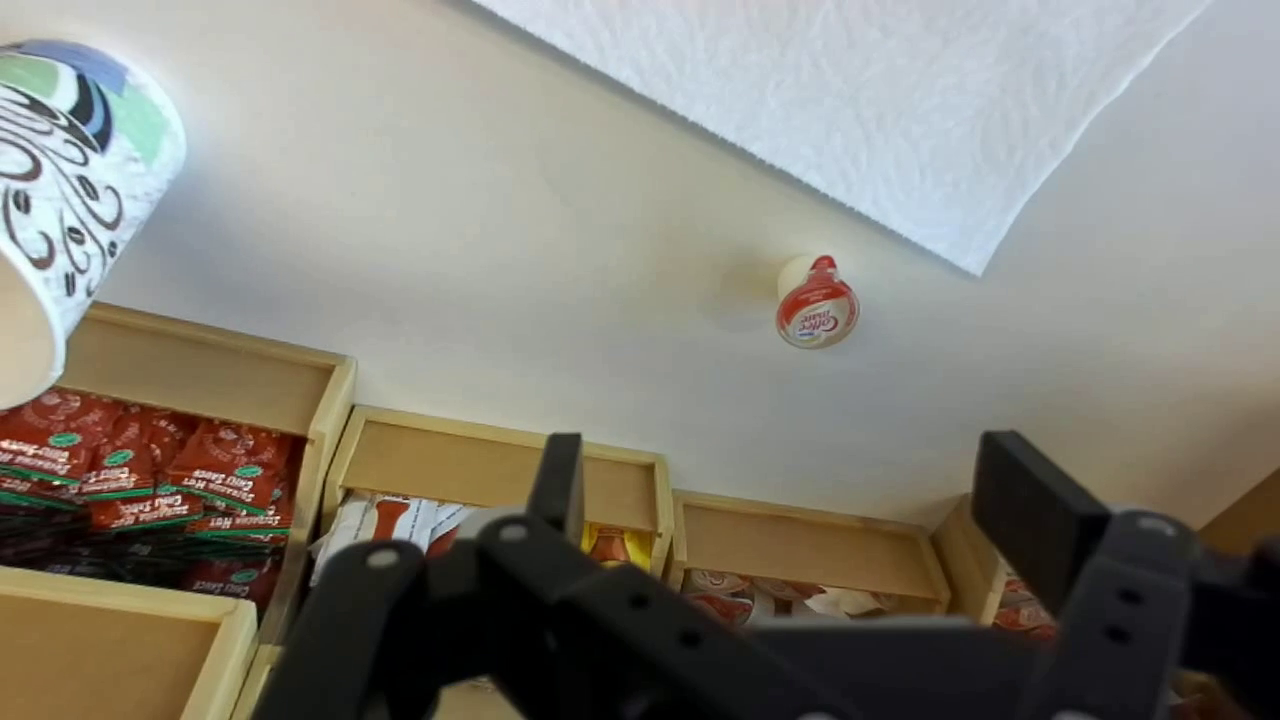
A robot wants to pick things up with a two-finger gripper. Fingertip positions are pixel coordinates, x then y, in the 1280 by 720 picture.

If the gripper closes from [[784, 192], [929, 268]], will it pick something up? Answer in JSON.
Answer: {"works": false, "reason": "slips"}

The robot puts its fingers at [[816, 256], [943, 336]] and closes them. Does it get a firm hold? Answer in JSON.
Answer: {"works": false, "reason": "finger_hits_object"}

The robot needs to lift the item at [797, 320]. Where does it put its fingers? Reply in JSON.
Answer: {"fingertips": [[747, 310], [873, 268]]}

